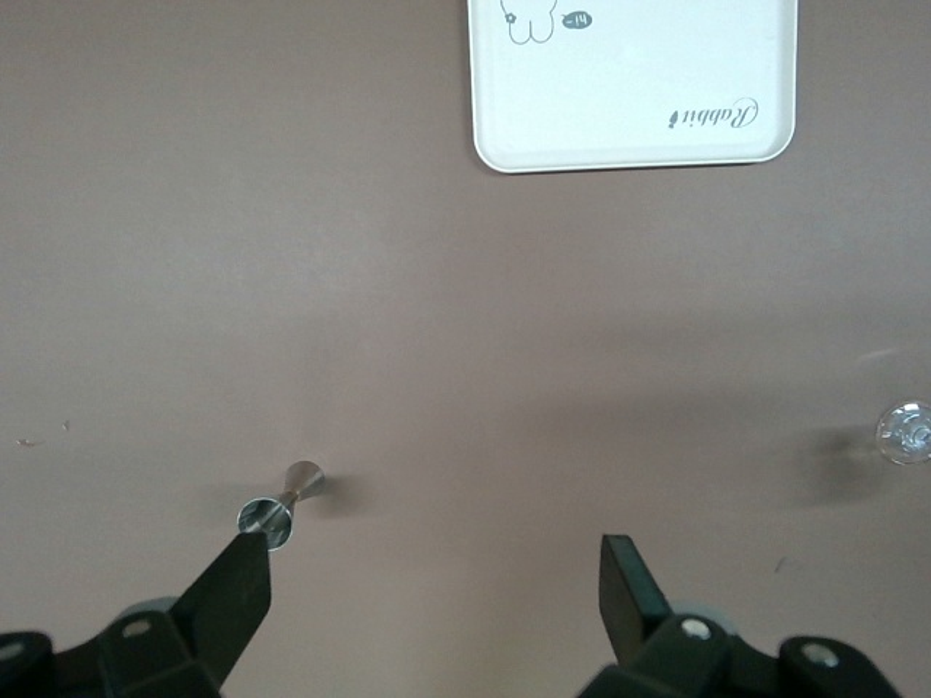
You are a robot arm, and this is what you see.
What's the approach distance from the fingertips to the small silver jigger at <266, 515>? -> around 12.4 inches
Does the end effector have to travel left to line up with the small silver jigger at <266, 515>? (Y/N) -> Y
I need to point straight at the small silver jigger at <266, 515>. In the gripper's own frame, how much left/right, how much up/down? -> left: 6.6 inches; down: 4.1 inches
